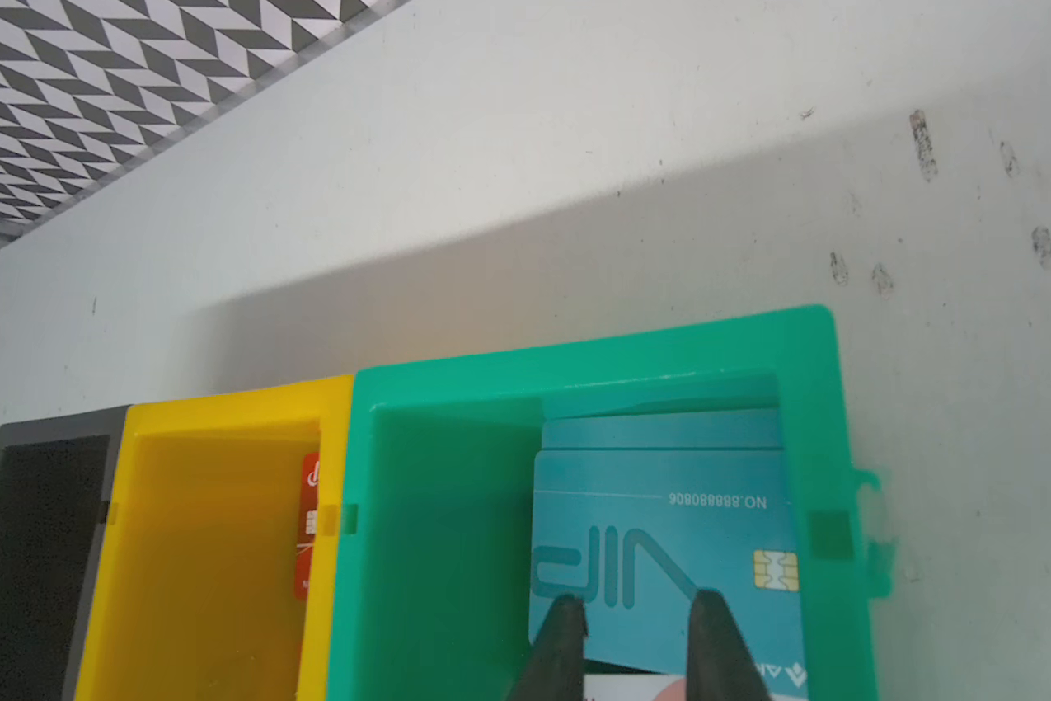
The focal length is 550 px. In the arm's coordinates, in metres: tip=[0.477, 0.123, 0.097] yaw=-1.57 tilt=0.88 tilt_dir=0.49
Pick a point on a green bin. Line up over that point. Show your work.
Green bin: pixel (441, 564)
Going straight down, the gripper lands at: (726, 577)
Gap right in the image ≈ -0.067 m
Gap up in the image ≈ 0.002 m
Image right, in the arm's axes = (cos(yaw), sin(yaw)) = (cos(-1.57), sin(-1.57)) = (0.001, -1.000)
Image up, in the arm's axes = (-sin(yaw), cos(yaw)) = (1.000, 0.001)
Move = gap right * image right + gap up * image up = -0.067 * (0.001, -1.000) + 0.002 * (1.000, 0.001) = (0.002, 0.067) m
Target = tip + move = (0.477, 0.123) + (0.002, 0.067) = (0.479, 0.190) m
Distance to move = sqrt(0.002^2 + 0.067^2) = 0.067 m
Lined up before the move (within 0.02 m)? 0.067 >= 0.02, so no
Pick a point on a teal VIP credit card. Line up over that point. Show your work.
Teal VIP credit card: pixel (666, 529)
Going straight down, the gripper lands at: (726, 577)
Gap right in the image ≈ -0.016 m
Gap up in the image ≈ 0.011 m
Image right, in the arm's axes = (cos(yaw), sin(yaw)) = (cos(-1.57), sin(-1.57)) = (0.001, -1.000)
Image up, in the arm's axes = (-sin(yaw), cos(yaw)) = (1.000, 0.001)
Move = gap right * image right + gap up * image up = -0.016 * (0.001, -1.000) + 0.011 * (1.000, 0.001) = (0.011, 0.016) m
Target = tip + move = (0.477, 0.123) + (0.011, 0.016) = (0.488, 0.139) m
Distance to move = sqrt(0.011^2 + 0.016^2) = 0.019 m
Lined up before the move (within 0.02 m)? 0.019 < 0.02, so yes
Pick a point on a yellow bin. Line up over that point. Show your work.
Yellow bin: pixel (204, 564)
Going straight down, the gripper lands at: (726, 577)
Gap right in the image ≈ -0.184 m
Gap up in the image ≈ -0.007 m (measured parallel to the ground, though from here the point appears above the landing spot)
Image right, in the arm's axes = (cos(yaw), sin(yaw)) = (cos(-1.57), sin(-1.57)) = (0.001, -1.000)
Image up, in the arm's axes = (-sin(yaw), cos(yaw)) = (1.000, 0.001)
Move = gap right * image right + gap up * image up = -0.184 * (0.001, -1.000) + (-0.007) * (1.000, 0.001) = (-0.007, 0.184) m
Target = tip + move = (0.477, 0.123) + (-0.007, 0.184) = (0.470, 0.307) m
Distance to move = sqrt((-0.007)^2 + 0.184^2) = 0.184 m
Lined up before the move (within 0.02 m)? 0.184 >= 0.02, so no
